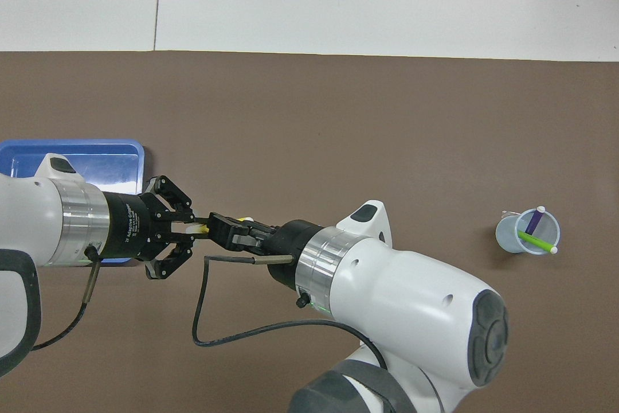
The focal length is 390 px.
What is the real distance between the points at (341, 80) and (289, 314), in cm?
55.2
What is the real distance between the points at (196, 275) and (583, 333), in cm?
85.1
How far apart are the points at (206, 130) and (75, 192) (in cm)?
53.8
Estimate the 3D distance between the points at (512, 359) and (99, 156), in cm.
101.5
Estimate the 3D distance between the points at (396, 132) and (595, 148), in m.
0.457
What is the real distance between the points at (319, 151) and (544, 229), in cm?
50.9
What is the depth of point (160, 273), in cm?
49.1
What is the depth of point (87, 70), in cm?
92.3
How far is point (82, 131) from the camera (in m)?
0.894
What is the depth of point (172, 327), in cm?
84.1
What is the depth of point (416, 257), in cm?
33.2
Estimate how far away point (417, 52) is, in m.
0.937
